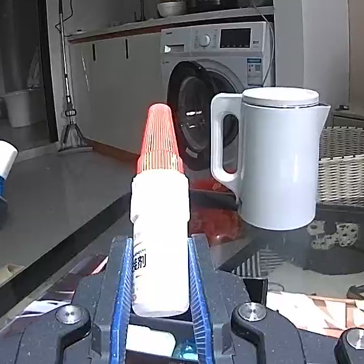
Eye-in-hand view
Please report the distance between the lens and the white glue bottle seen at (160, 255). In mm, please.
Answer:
105 mm.
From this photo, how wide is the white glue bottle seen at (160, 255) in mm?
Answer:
19 mm.
